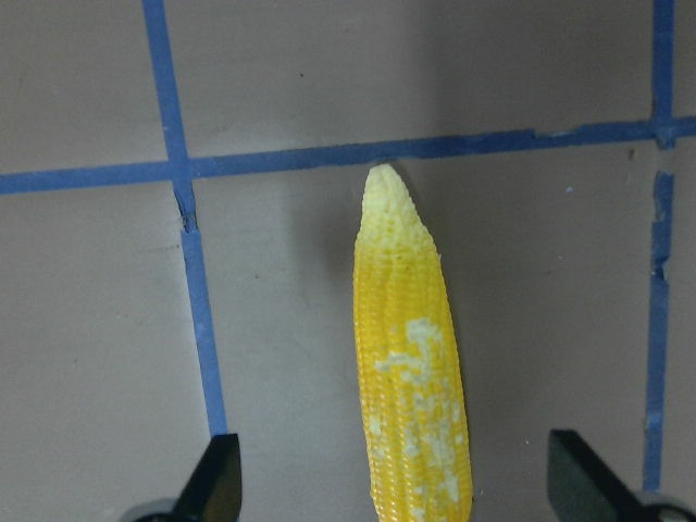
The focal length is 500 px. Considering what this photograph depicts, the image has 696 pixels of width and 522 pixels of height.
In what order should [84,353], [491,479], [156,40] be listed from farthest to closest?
[491,479], [84,353], [156,40]

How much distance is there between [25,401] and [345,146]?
17.7 cm

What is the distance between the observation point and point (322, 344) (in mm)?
217

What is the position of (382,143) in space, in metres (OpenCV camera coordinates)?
(0.012, -0.047, 0.200)

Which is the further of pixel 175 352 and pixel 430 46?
pixel 175 352

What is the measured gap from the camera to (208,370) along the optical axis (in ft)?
0.716

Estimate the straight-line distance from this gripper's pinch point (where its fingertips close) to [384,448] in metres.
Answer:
0.045

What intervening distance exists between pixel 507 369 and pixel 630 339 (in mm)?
54

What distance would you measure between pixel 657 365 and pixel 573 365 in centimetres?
3.7

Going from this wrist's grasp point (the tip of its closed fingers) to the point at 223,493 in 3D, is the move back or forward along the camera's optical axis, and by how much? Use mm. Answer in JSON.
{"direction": "back", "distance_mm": 33}

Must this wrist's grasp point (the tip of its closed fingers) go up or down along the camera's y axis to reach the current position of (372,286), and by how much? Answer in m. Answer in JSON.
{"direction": "up", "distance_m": 0.048}

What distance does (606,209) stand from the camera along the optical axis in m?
0.207

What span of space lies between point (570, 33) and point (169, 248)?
178mm

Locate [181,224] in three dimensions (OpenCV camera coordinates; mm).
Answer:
(-69, -14, 203)

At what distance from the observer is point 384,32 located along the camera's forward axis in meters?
0.189

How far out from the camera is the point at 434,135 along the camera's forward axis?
201 millimetres

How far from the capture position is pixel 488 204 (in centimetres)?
20.9

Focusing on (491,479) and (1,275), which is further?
(491,479)

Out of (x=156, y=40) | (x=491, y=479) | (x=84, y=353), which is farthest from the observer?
(x=491, y=479)

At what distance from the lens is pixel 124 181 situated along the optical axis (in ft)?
0.656

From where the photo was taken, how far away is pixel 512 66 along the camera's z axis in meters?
0.196

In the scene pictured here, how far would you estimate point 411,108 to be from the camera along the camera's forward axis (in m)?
0.198

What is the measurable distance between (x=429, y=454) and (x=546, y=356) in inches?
2.75

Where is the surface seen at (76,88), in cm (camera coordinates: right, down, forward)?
(-10.5, -6.5, 19.1)

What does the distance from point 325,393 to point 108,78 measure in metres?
0.154

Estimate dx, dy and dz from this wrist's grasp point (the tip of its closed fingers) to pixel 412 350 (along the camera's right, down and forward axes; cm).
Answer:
(1.1, -2.4, 3.3)
